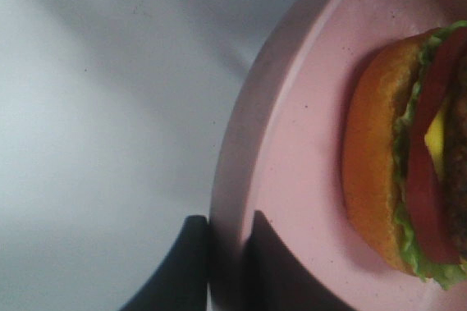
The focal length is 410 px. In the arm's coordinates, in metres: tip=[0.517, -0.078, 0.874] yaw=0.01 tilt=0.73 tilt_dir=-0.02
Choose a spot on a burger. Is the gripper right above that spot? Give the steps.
Burger: pixel (400, 176)
Where the gripper would land: (48, 130)
Error right in the picture ~ 0.067 m
Error up in the picture ~ 0.008 m, ignoring height (the point only appears below the landing spot because of the viewpoint)
Picture right, in the arm's axes = (cos(yaw), sin(yaw)) = (cos(0.01), sin(0.01)) = (1.000, 0.010)
Picture up, in the arm's axes = (-sin(yaw), cos(yaw)) = (-0.010, 1.000)
Move = error right * picture right + error up * picture up = 0.067 * (1.000, 0.010) + 0.008 * (-0.010, 1.000) = (0.067, 0.009) m
Target = tip + move = (0.517, -0.078) + (0.067, 0.009) = (0.584, -0.069) m
Length of the move = sqrt(0.067**2 + 0.009**2) = 0.068 m
Lined up (within 0.02 m)? 0.068 >= 0.02, so no
